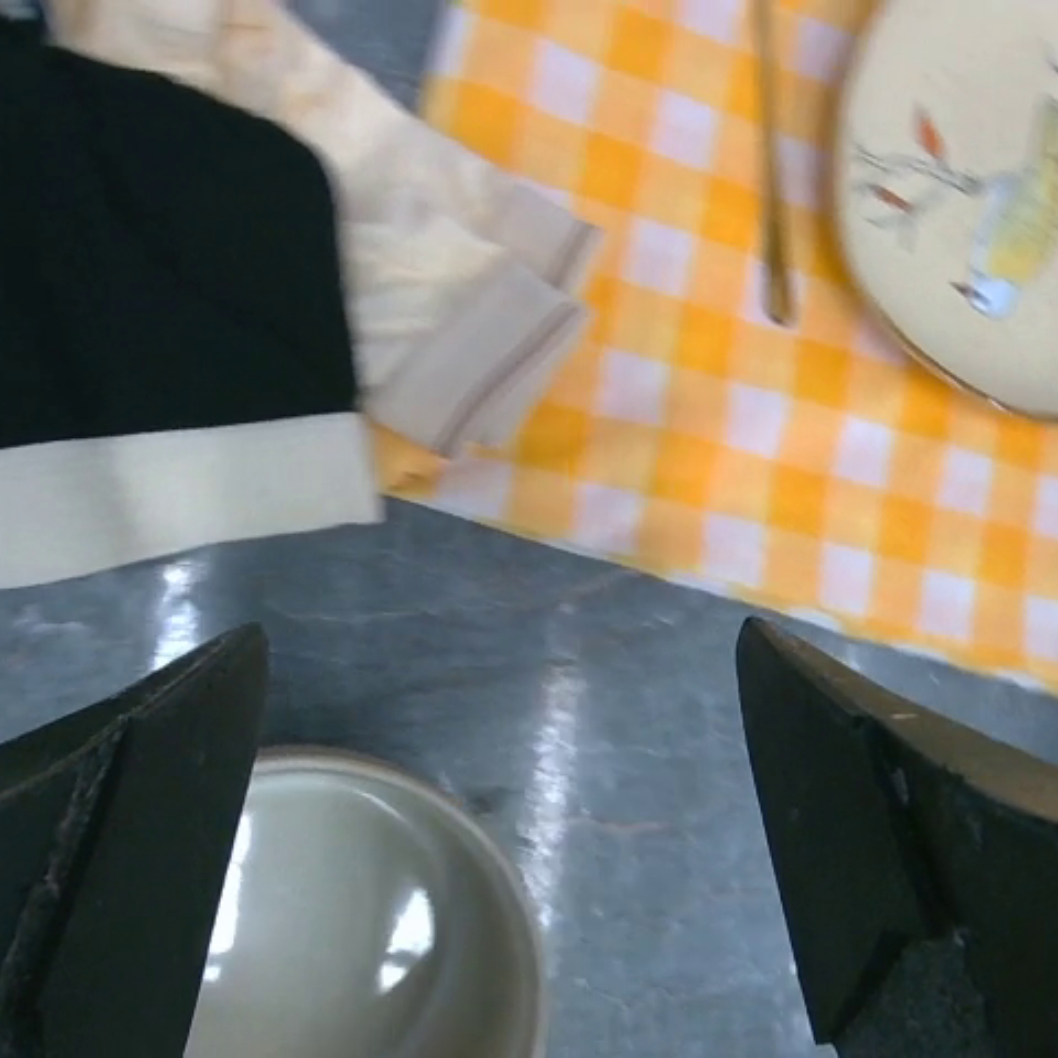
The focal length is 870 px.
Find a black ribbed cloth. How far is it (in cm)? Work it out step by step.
Pixel: (65, 247)
Endpoints: (46, 47), (88, 437)
Apparent size = √((88 − 46)² + (437 − 47)²) = 392 px
Actual size ≈ 10.3 cm
Distance = focal length × actual size ÷ apparent size = 870 × 10.3 ÷ 392 = 22.9 cm
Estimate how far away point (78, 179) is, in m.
0.218
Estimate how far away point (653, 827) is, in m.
0.323
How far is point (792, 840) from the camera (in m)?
0.120
